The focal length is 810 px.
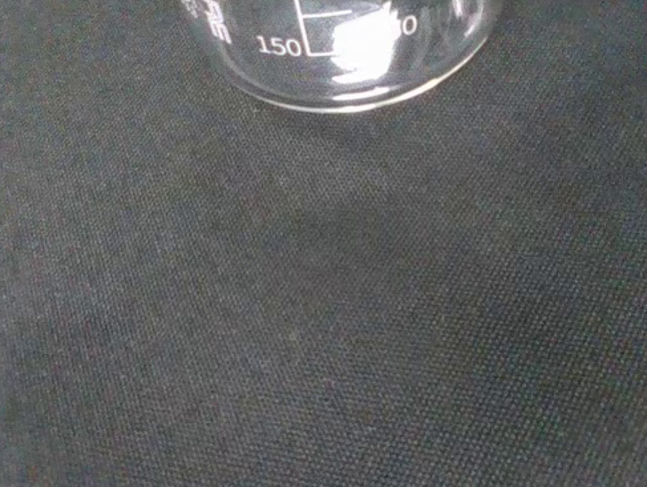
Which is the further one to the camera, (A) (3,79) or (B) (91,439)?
(A) (3,79)

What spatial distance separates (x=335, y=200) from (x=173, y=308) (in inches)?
1.50

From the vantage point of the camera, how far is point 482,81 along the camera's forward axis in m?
0.166

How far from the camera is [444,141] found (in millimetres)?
162

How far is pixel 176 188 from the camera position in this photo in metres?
0.171

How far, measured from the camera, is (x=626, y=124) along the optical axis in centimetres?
15.6

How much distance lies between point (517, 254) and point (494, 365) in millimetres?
21

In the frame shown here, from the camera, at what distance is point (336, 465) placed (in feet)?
0.451

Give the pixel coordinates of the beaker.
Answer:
[343, 5]

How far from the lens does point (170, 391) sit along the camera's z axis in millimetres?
149

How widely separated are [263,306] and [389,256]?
26mm

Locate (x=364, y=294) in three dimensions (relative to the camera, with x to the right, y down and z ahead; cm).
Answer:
(0.8, 0.9, 15.0)

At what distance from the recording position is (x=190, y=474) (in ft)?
0.464

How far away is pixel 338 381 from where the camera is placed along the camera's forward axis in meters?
0.144

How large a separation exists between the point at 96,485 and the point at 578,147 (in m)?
0.108

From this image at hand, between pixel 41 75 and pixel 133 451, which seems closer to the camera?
pixel 133 451

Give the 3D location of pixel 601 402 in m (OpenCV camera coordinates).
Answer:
(0.045, 0.026, 0.134)
